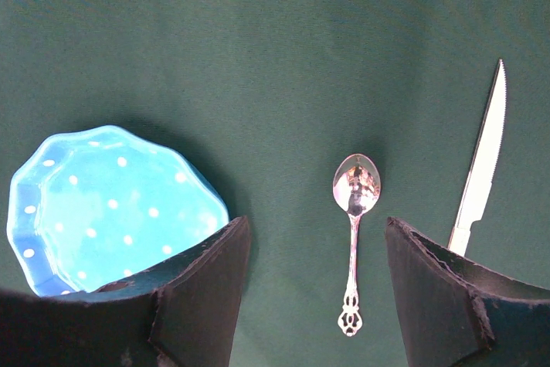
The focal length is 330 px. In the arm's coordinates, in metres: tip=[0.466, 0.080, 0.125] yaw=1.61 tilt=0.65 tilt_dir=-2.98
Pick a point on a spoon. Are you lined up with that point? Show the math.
Spoon: pixel (357, 181)
Spot straight below the gripper: (332, 174)
Error right in the picture: about 0.018 m
Error up in the picture: about -0.001 m
Picture right, in the arm's axes = (cos(yaw), sin(yaw)) = (cos(1.61), sin(1.61)) = (-0.039, 0.999)
Picture up, in the arm's axes = (-sin(yaw), cos(yaw)) = (-0.999, -0.039)
Move = error right * picture right + error up * picture up = 0.018 * (-0.039, 0.999) + (-0.001) * (-0.999, -0.039) = (0.000, 0.018) m
New position = tip + move = (0.466, 0.080) + (0.000, 0.018) = (0.466, 0.098) m
Distance to move = sqrt(0.000^2 + 0.018^2) = 0.018 m
Lined up (within 0.02 m)? 0.018 < 0.02, so yes
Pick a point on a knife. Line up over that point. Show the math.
Knife: pixel (487, 151)
Spot straight below the gripper: (332, 174)
Error right in the picture: about 0.110 m
Error up in the picture: about 0.020 m
Picture right, in the arm's axes = (cos(yaw), sin(yaw)) = (cos(1.61), sin(1.61)) = (-0.039, 0.999)
Picture up, in the arm's axes = (-sin(yaw), cos(yaw)) = (-0.999, -0.039)
Move = error right * picture right + error up * picture up = 0.110 * (-0.039, 0.999) + 0.020 * (-0.999, -0.039) = (-0.024, 0.109) m
New position = tip + move = (0.466, 0.080) + (-0.024, 0.109) = (0.442, 0.189) m
Distance to move = sqrt((-0.024)^2 + 0.109^2) = 0.112 m
Lined up before moving (within 0.02 m)? 0.112 >= 0.02, so no
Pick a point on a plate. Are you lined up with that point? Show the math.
Plate: pixel (113, 205)
Spot straight below the gripper: (332, 174)
Error right in the picture: about -0.180 m
Error up in the picture: about -0.028 m
Picture right, in the arm's axes = (cos(yaw), sin(yaw)) = (cos(1.61), sin(1.61)) = (-0.039, 0.999)
Picture up, in the arm's axes = (-sin(yaw), cos(yaw)) = (-0.999, -0.039)
Move = error right * picture right + error up * picture up = -0.180 * (-0.039, 0.999) + (-0.028) * (-0.999, -0.039) = (0.035, -0.179) m
New position = tip + move = (0.466, 0.080) + (0.035, -0.179) = (0.501, -0.099) m
Distance to move = sqrt(0.035^2 + (-0.179)^2) = 0.182 m
Lined up (within 0.02 m)? 0.182 >= 0.02, so no
